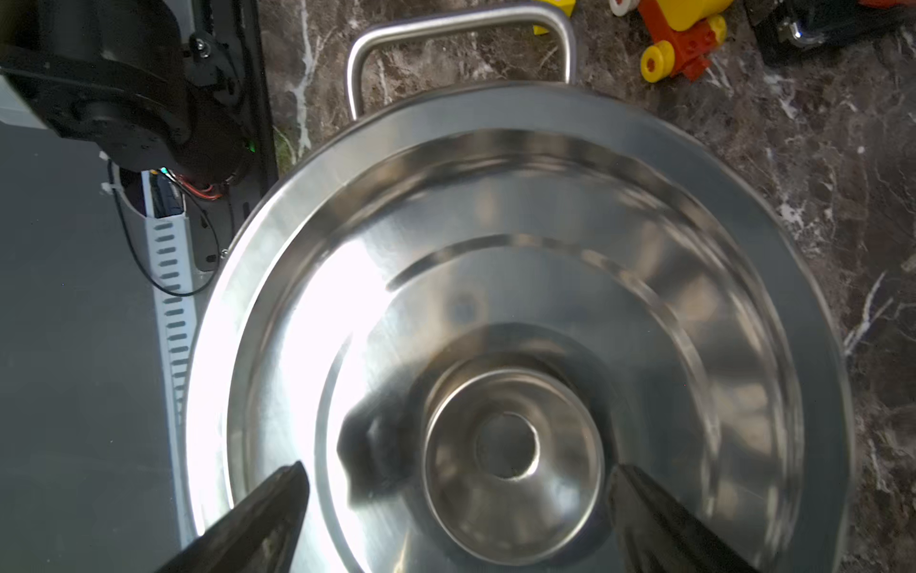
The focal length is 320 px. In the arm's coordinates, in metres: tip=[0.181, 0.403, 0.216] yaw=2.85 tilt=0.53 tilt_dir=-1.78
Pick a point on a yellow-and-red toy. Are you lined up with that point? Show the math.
Yellow-and-red toy: pixel (685, 25)
Spot straight below the gripper: (465, 370)
Error right in the picture ≈ 0.173 m
Error up in the picture ≈ 0.260 m
Picture right, in the arm's axes = (cos(yaw), sin(yaw)) = (cos(2.85), sin(2.85)) = (-0.958, 0.287)
Picture up, in the arm's axes = (-sin(yaw), cos(yaw)) = (-0.287, -0.958)
Move = error right × picture right + error up × picture up = 0.173 × (-0.958, 0.287) + 0.260 × (-0.287, -0.958) = (-0.240, -0.199) m
Target = tip + move = (0.181, 0.403) + (-0.240, -0.199) = (-0.059, 0.204) m
Length of the move = √((-0.240)² + (-0.199)²) = 0.312 m
Lined up (within 0.02 m)? 0.312 ≥ 0.02, so no
